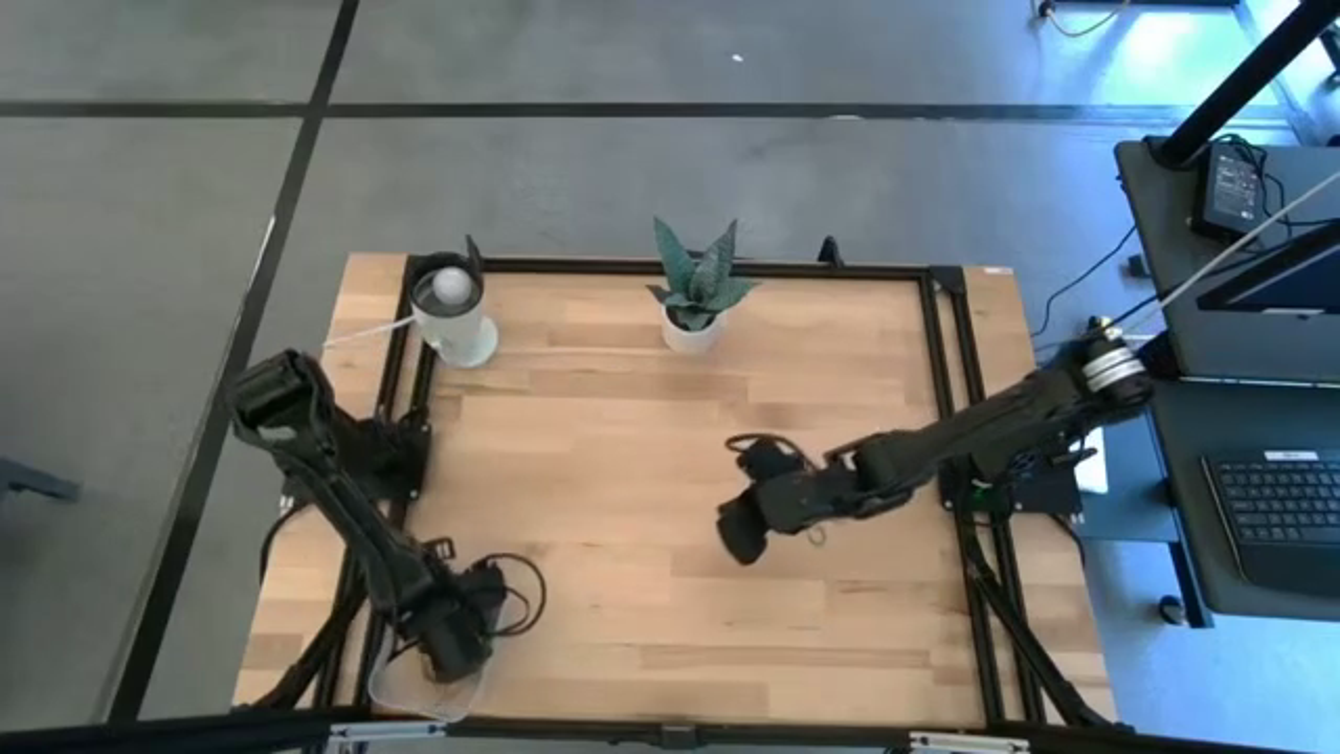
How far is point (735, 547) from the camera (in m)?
0.783
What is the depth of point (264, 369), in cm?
67.0
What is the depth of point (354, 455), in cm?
88.2
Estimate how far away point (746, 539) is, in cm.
77.9
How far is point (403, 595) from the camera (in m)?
0.706
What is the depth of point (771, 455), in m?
0.819
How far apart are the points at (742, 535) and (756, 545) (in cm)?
2.8
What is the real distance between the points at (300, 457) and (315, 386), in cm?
7.5
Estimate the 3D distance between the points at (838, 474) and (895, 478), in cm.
5.9
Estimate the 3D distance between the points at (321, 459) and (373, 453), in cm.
25.3
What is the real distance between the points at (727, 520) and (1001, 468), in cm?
39.1
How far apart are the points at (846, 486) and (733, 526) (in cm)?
13.9
